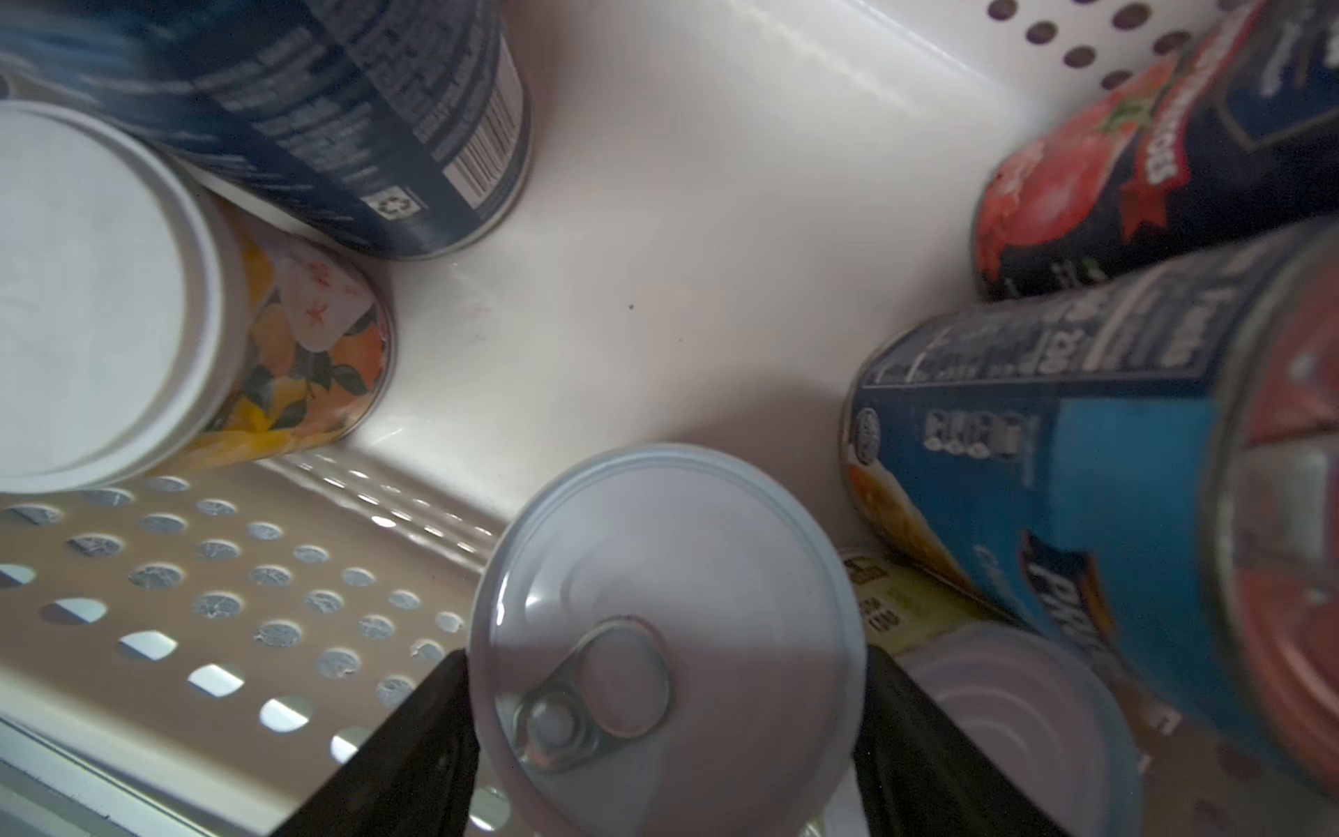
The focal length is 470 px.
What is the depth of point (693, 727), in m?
0.09
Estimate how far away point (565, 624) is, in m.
0.09
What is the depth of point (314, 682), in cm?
10.1
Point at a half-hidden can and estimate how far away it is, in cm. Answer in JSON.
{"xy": [356, 109], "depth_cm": 8.7}
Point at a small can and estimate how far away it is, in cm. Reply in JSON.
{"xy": [1197, 161], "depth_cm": 9.9}
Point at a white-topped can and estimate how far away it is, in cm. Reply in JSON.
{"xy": [667, 643], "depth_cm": 8.6}
